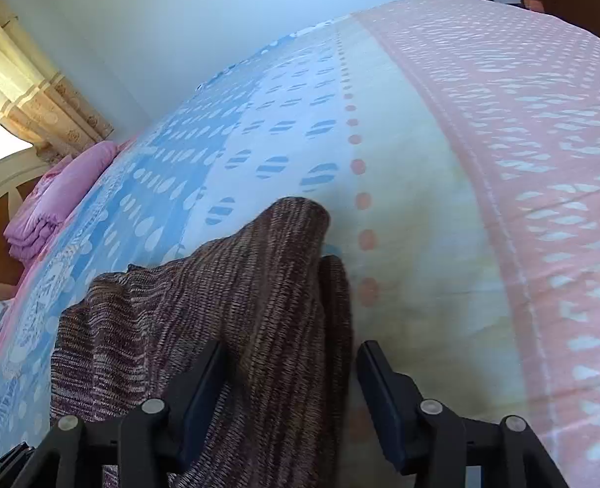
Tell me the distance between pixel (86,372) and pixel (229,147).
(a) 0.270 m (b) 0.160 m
a
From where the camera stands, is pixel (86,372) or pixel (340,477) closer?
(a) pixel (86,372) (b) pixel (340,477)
b
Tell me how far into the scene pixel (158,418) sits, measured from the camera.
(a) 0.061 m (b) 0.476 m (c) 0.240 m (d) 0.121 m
a
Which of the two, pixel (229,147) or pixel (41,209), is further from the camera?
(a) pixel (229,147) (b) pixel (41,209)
b
